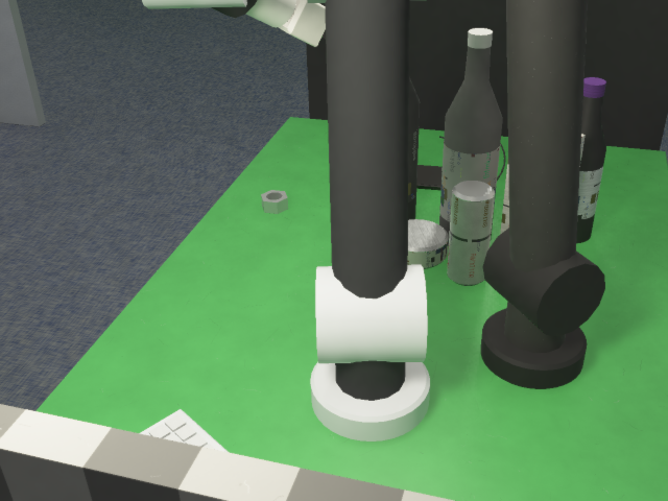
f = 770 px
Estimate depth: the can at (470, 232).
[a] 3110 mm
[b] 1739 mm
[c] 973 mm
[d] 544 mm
c
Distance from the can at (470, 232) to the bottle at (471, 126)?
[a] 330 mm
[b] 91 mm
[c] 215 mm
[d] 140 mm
d
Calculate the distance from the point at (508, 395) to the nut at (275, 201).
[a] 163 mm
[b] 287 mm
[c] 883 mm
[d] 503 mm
d
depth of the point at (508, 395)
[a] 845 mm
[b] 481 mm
a
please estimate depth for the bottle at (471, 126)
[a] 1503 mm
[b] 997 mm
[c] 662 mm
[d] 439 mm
b
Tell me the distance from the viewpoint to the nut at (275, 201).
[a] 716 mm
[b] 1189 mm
b
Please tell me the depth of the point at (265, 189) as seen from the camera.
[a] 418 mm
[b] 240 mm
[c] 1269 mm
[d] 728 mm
c
